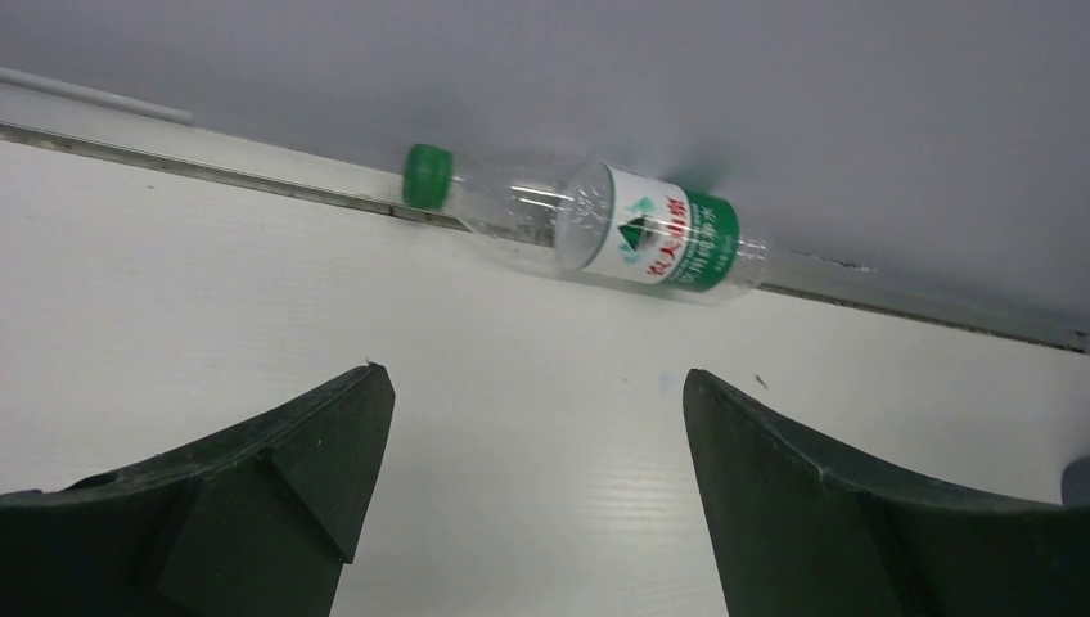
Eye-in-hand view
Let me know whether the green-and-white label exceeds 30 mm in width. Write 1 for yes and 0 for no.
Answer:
1
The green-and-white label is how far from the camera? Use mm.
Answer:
311
